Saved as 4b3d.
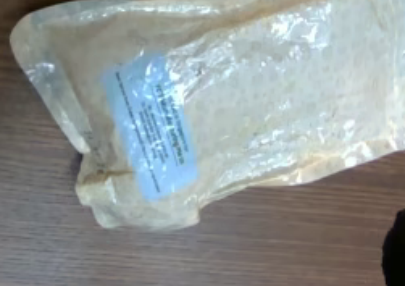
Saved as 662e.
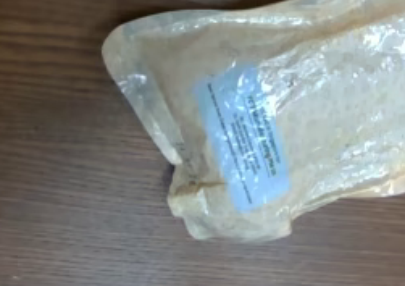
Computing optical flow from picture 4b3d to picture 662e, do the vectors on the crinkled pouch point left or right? right
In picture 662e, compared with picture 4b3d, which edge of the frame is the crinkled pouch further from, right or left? left
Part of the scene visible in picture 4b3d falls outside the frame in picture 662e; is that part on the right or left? right
